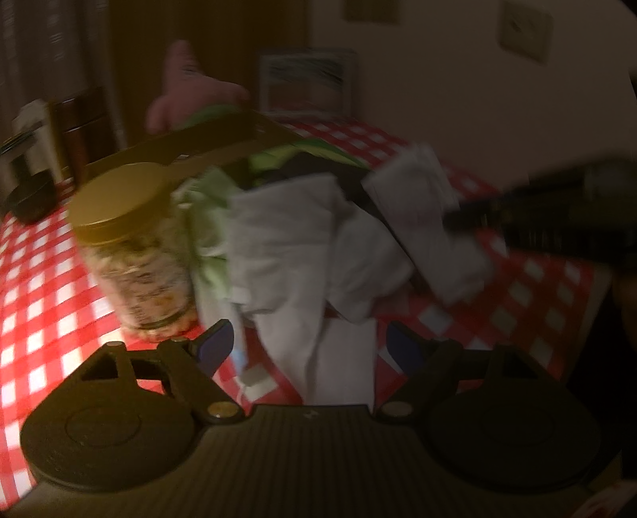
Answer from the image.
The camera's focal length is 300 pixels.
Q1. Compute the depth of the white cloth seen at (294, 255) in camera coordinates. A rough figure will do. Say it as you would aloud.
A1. Twenty-three centimetres.

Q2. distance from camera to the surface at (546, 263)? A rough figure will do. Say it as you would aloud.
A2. Thirty centimetres.

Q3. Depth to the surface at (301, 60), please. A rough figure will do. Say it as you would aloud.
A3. Fifty-five centimetres.

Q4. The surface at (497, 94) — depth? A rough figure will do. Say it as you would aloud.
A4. Thirty-six centimetres.

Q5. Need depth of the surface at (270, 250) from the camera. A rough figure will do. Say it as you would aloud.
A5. Twenty-three centimetres.

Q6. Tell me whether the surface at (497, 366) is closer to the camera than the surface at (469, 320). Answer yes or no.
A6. Yes.

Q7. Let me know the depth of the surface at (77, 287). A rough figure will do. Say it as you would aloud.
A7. Twenty-eight centimetres.

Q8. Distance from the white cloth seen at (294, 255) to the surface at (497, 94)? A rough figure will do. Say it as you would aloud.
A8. Forty-three centimetres.

